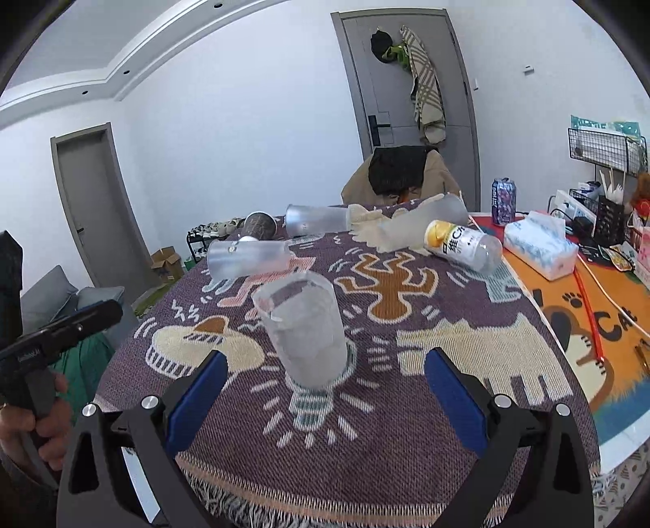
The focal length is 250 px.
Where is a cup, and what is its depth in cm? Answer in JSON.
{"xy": [305, 329], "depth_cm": 18.7}
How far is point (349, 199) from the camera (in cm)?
118.8
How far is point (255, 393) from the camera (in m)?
0.243
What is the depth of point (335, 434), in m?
0.189
